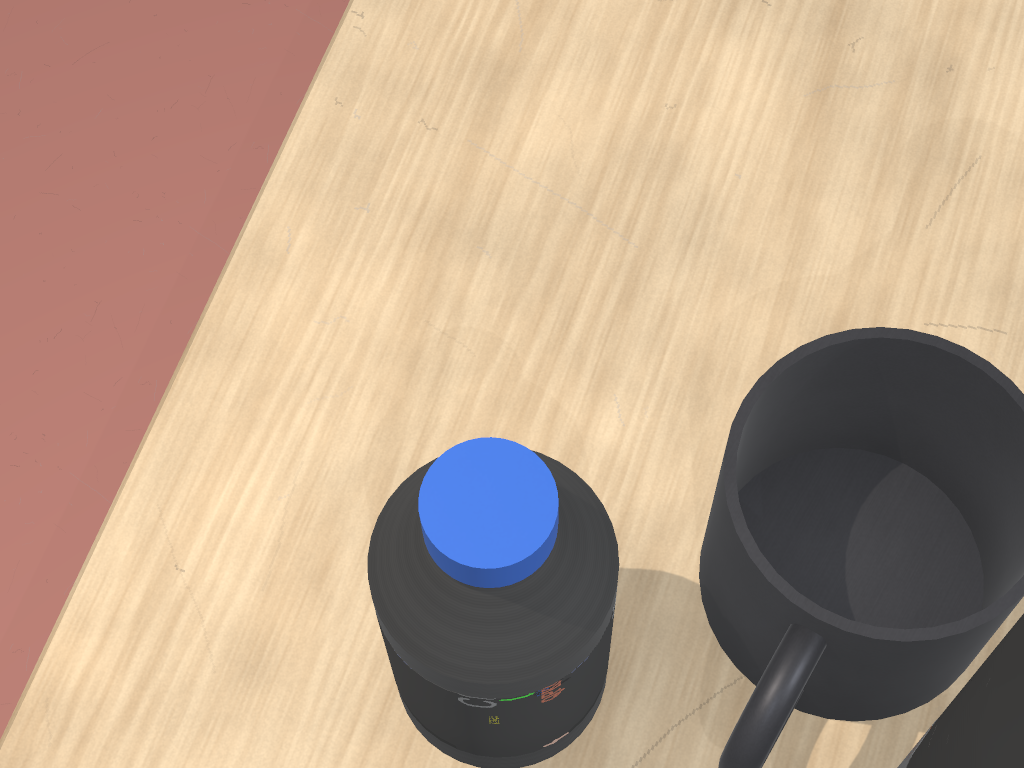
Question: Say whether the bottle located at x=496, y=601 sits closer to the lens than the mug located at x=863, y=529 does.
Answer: Yep

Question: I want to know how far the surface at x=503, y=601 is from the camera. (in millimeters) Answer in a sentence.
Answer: That's 391 mm.

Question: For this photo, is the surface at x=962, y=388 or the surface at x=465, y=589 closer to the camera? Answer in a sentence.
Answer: It's the surface at x=465, y=589.

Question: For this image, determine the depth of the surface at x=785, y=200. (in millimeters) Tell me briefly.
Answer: About 556 mm.

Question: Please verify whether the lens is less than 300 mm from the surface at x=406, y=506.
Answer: Nope

